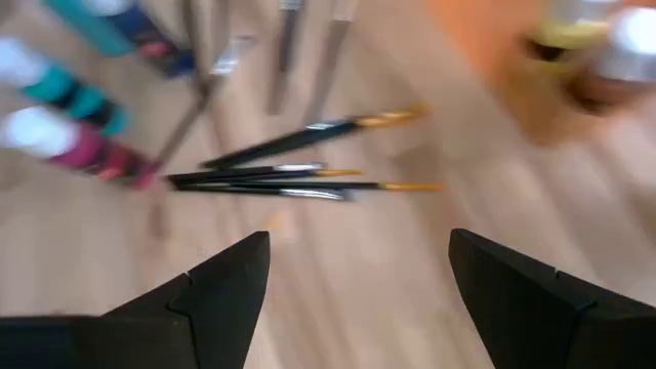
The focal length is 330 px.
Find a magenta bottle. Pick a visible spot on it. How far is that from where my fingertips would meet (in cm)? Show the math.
Where the fingertips would meet: at (367, 241), depth ≈ 10.9 cm
Magenta bottle: at (57, 139), depth ≈ 20.9 cm
Ahead = object depth − fingertip depth = 20.9 − 10.9 = 10.0 cm
Right of the fingertips ≈ -18.7 cm
Down from the fingertips ≈ -4.7 cm
Straight-line distance = √(ahead² + right² + down²) = √(10.0² + (-18.7)² + (-4.7)²) = 21.7 cm
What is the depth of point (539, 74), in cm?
20.0
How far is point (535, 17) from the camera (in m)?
0.28
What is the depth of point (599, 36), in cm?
17.8
